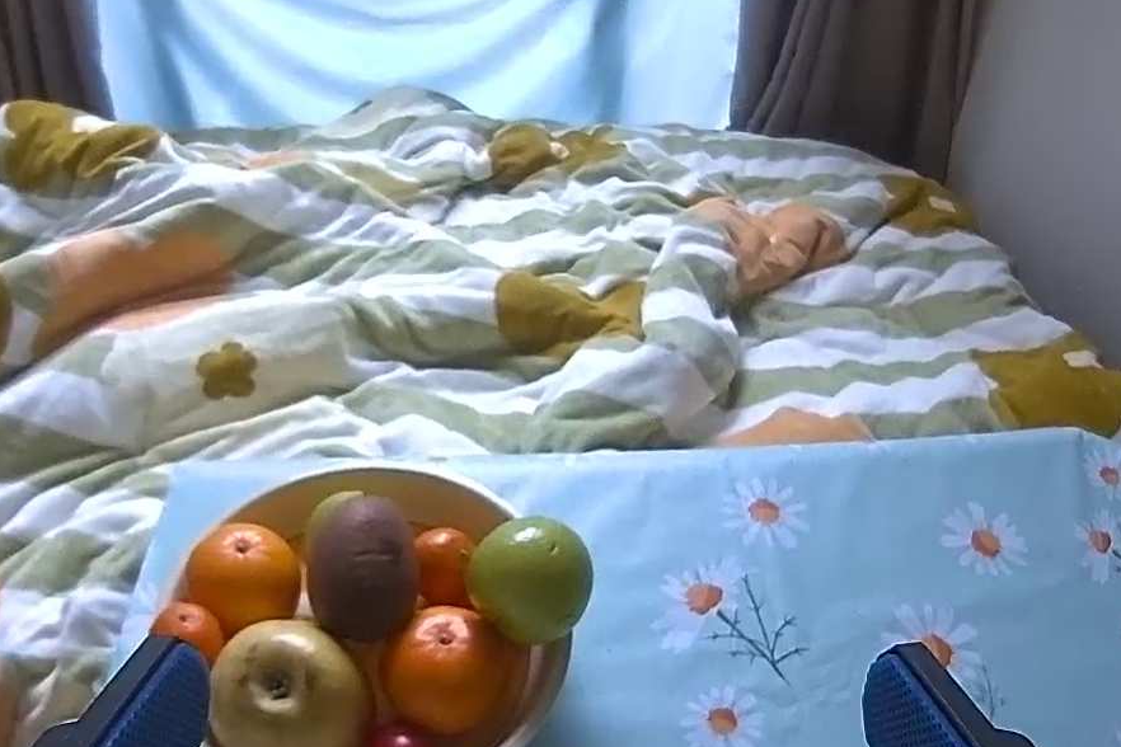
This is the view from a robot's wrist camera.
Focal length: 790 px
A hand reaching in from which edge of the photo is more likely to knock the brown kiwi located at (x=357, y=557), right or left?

left

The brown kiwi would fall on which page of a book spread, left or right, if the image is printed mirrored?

right

